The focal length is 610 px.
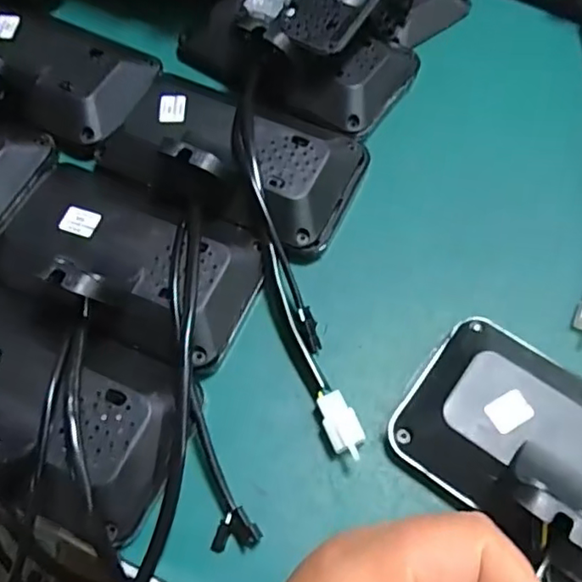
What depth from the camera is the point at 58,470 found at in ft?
0.956

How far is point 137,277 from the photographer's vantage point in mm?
330

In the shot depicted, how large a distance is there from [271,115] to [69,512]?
278 mm

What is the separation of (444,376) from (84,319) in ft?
0.632

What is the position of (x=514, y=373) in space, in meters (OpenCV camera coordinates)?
(0.115, 0.043, 0.312)

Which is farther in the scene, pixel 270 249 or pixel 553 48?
pixel 553 48

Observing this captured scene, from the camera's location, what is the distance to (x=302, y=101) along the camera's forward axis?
41.9 centimetres

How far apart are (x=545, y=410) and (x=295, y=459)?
12.8 cm

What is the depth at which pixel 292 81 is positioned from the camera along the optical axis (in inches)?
16.29

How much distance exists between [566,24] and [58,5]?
0.391 m

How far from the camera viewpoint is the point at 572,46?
459 millimetres

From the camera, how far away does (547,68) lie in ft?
1.508

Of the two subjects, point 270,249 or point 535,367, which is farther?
point 270,249

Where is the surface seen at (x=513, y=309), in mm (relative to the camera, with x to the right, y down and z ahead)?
(132, 11, 359)

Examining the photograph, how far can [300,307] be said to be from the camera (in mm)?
346

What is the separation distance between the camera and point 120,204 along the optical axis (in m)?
0.370

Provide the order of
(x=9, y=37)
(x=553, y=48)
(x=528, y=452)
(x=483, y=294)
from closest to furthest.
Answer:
1. (x=528, y=452)
2. (x=483, y=294)
3. (x=9, y=37)
4. (x=553, y=48)

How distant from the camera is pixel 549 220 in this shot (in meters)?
0.393

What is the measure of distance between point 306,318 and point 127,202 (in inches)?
5.21

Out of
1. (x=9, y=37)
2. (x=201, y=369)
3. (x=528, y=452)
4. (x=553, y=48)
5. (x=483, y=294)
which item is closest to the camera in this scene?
(x=528, y=452)

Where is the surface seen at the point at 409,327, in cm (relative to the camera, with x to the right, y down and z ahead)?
(6.9, 2.2, 35.5)

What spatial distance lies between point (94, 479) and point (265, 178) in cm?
18.9

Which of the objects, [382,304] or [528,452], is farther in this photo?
[382,304]
